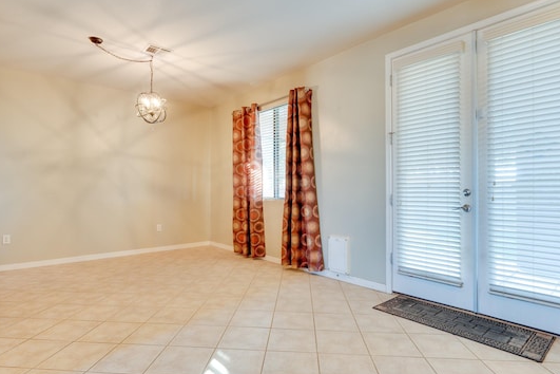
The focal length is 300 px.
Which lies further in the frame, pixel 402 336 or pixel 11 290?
pixel 11 290

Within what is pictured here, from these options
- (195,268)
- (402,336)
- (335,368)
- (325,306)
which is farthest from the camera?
(195,268)

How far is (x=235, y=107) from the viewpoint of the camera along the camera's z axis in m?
5.12

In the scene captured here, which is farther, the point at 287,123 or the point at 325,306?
the point at 287,123

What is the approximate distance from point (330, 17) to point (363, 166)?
4.92 ft

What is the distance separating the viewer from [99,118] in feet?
15.1

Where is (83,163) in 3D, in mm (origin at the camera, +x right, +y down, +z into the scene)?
(-2940, -356, 4459)

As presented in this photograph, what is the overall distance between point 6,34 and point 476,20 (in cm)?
443

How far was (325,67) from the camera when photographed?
3.69 meters

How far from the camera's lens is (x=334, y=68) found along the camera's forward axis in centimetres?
358

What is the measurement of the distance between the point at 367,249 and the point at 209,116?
398 cm

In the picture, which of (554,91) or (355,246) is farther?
(355,246)

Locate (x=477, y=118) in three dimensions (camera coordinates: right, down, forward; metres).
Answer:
(1.62, -0.56, 2.50)

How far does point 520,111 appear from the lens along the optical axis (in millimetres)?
2298

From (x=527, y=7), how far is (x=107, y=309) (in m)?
4.14

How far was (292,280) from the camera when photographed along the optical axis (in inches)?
139

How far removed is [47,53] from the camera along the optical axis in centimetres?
345

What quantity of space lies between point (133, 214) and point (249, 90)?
277 cm

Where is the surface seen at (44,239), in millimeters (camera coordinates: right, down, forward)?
(-3277, 727, 4131)

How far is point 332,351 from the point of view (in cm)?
194

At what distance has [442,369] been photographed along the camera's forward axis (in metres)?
1.75

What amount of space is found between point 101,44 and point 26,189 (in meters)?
2.31

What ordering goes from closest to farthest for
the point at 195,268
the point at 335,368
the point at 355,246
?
the point at 335,368
the point at 355,246
the point at 195,268
